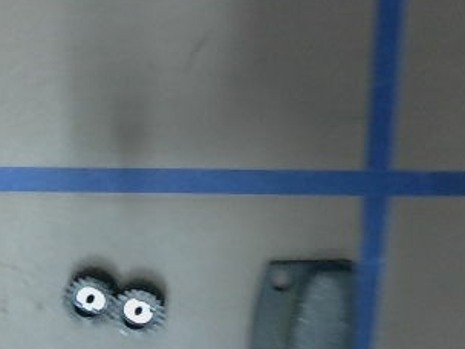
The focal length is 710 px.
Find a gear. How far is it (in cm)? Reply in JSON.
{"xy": [138, 305], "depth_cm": 28.8}
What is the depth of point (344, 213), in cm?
27.8
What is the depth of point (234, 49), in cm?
26.6
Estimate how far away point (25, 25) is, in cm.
26.8
